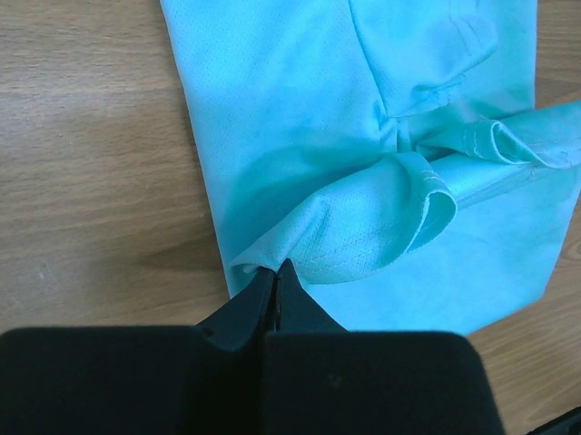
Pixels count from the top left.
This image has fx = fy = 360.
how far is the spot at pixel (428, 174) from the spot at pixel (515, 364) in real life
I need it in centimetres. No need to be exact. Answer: 26 centimeters
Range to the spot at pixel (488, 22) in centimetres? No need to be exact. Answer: 20 centimeters
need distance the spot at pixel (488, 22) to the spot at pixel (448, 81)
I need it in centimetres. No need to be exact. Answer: 5 centimeters
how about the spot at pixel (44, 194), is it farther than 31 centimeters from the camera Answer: nope
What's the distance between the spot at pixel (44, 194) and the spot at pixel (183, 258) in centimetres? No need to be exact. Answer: 7 centimeters
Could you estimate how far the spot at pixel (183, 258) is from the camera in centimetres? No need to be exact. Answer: 18 centimeters
